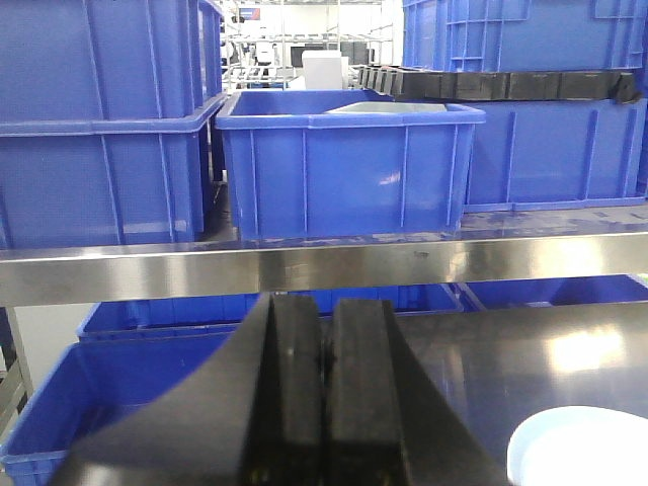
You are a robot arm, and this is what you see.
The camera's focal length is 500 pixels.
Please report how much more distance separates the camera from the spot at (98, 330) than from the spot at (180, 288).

Around 67.2 cm

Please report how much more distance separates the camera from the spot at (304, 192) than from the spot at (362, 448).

Around 57.4 cm

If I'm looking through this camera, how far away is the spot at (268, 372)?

Around 8.5 cm

